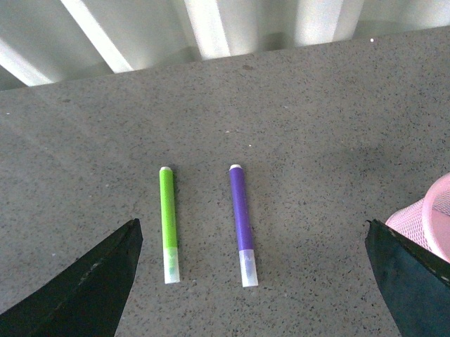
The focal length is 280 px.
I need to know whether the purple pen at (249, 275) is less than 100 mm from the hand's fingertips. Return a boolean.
false
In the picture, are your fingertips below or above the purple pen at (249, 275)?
above
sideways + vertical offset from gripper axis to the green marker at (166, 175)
left 78 mm, down 102 mm
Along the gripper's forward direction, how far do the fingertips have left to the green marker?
211 mm
